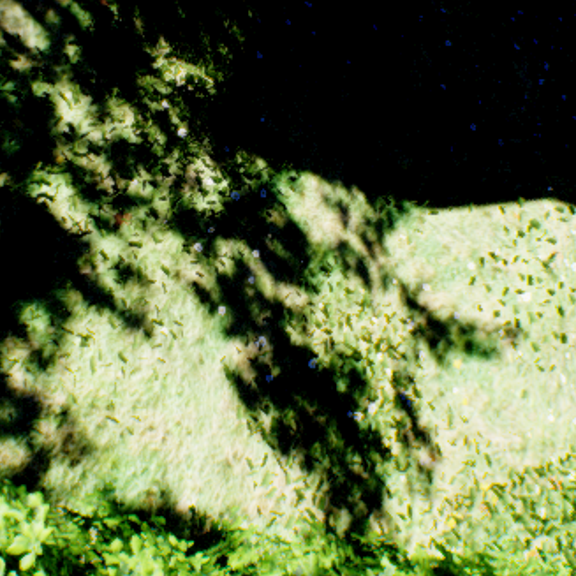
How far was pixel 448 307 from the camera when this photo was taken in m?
5.83

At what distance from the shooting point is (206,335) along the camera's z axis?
446cm

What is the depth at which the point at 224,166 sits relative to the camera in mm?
4741

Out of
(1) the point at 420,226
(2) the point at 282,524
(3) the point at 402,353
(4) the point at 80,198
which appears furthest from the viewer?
(1) the point at 420,226

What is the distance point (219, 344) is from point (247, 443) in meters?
0.75

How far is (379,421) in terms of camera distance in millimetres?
5233

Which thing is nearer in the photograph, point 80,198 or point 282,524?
point 80,198

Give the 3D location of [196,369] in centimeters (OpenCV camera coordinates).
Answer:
(-72, 58, 438)

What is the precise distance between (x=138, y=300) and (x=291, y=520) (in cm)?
199

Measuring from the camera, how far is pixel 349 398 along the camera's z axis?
5067mm

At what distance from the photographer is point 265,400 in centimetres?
466

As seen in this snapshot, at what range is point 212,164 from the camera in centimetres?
472

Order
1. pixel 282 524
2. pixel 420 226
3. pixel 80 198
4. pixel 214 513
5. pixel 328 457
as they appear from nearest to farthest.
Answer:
pixel 80 198 < pixel 214 513 < pixel 282 524 < pixel 328 457 < pixel 420 226

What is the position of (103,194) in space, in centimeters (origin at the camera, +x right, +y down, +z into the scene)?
(-142, -71, 412)

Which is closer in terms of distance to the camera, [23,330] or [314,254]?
[23,330]

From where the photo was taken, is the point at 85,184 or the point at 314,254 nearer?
the point at 85,184

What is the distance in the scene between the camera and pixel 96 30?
13.8ft

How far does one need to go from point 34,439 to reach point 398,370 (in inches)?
125

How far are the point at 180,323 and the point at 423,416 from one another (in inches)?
99.1

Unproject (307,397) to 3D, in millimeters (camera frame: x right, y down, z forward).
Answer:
(121, 847, 4911)

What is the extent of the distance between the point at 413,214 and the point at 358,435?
7.51 feet

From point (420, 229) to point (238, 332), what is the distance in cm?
243

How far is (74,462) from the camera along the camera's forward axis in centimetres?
379
